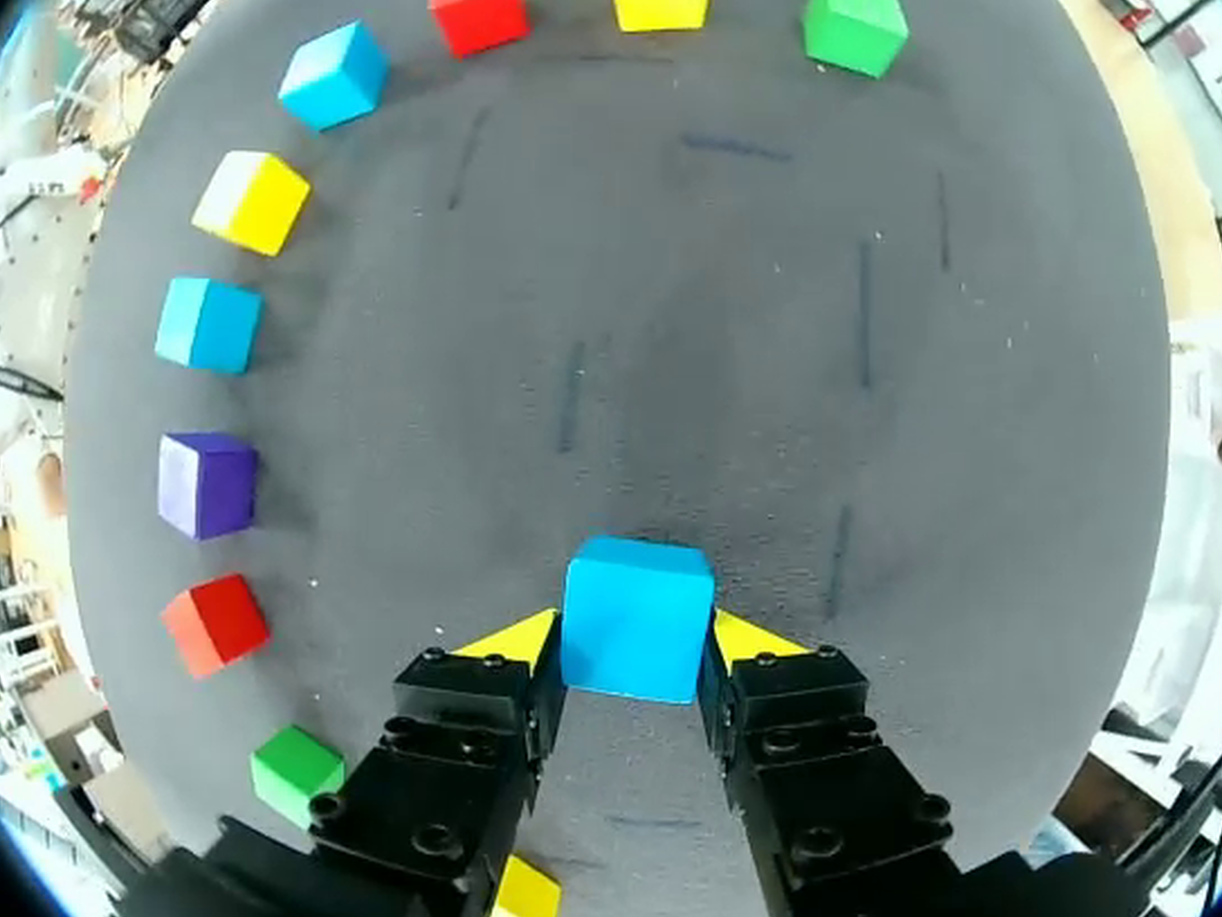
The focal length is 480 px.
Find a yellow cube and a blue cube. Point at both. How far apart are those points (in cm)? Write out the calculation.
Yellow cube: at (277, 189), depth ≈ 11.1 cm
Blue cube: at (636, 594), depth ≈ 8.8 cm
Difference in the image plane ≈ 17.5 cm
Depth difference = 11.1 - 8.8 = 2.3 cm
Distance = √(difference in the image plane² + depth difference²) = √(17.5² + 2.3²) = 17.7 cm
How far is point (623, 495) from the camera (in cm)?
12.8
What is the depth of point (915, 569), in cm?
12.7
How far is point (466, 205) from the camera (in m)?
0.127
